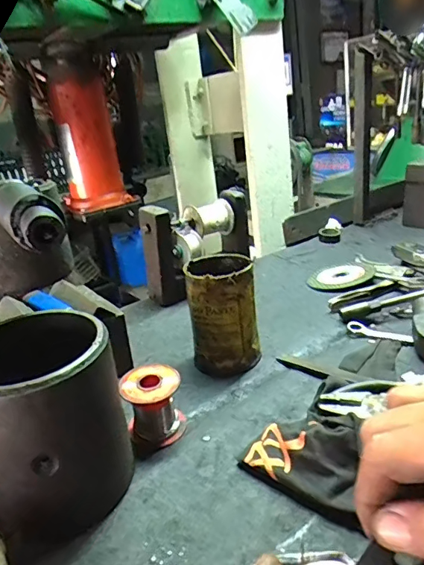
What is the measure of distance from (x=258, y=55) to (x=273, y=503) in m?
0.81

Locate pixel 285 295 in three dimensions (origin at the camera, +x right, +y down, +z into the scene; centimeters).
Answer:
(10.9, 1.9, 70.1)

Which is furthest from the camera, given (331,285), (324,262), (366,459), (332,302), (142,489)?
(324,262)

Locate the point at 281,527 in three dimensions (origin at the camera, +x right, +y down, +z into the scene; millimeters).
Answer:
(49, 174, 338)

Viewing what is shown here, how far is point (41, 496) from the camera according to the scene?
32.5 cm

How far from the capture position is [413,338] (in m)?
0.53

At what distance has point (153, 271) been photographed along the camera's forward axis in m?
0.69

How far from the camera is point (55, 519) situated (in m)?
0.33

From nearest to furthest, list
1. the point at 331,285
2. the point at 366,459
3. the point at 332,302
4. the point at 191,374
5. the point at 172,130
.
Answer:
the point at 366,459
the point at 191,374
the point at 332,302
the point at 331,285
the point at 172,130

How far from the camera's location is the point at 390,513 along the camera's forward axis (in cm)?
21.4

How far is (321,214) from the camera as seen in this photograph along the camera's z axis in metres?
0.97

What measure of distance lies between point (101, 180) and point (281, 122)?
1.316 ft

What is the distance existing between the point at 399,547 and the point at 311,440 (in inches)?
5.78

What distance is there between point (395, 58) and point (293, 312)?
1.852ft

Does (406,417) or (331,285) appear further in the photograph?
(331,285)

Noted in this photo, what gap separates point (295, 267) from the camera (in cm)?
82.1

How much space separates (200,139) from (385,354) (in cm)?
87.7

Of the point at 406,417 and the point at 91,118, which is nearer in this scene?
the point at 406,417

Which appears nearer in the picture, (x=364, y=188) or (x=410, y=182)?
(x=410, y=182)

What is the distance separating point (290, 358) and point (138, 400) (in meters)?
0.19

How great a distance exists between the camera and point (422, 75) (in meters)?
0.86

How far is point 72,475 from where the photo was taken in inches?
13.08

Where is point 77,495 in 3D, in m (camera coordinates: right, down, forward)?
(-0.097, 0.153, 0.341)
